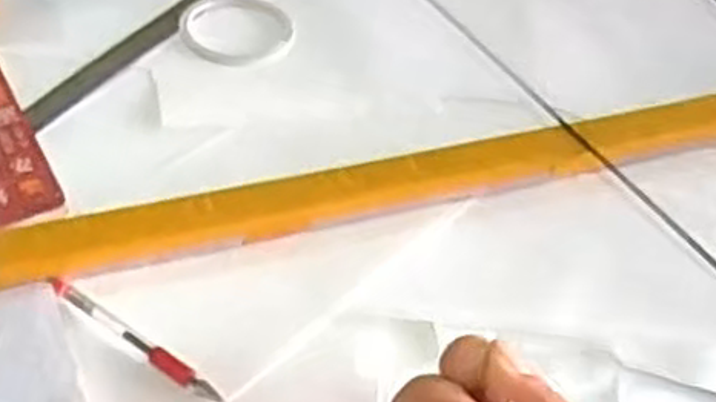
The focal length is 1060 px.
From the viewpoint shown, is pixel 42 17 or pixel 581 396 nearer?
pixel 581 396

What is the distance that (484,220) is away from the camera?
703 mm

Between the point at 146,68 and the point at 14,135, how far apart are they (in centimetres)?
12.6

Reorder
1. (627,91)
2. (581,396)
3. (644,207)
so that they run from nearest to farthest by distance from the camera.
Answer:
1. (581,396)
2. (644,207)
3. (627,91)

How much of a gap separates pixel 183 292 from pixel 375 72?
270 mm

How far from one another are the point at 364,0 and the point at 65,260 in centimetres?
36.7

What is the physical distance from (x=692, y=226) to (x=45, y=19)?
513mm

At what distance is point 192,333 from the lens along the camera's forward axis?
601 mm

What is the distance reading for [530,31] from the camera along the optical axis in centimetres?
85.7

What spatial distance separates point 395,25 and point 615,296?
30.8 centimetres

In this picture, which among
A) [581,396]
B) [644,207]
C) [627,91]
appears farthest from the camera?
[627,91]

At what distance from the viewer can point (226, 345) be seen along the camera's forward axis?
1.962ft

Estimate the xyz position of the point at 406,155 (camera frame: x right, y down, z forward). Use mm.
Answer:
(33, -32, 733)

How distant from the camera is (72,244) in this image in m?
0.65

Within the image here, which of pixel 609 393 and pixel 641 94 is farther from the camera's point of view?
pixel 641 94

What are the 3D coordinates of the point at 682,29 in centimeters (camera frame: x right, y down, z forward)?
(27.8, -14.7, 90.4)

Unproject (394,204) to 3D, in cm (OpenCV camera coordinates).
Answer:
(2.4, 0.2, 69.9)

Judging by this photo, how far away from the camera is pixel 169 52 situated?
0.82 m

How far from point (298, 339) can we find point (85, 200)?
17.6 cm

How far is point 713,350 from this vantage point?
63.0cm

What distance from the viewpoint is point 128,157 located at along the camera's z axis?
0.72 m

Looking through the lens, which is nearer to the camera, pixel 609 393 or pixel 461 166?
pixel 609 393

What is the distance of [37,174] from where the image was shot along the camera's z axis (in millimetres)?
690
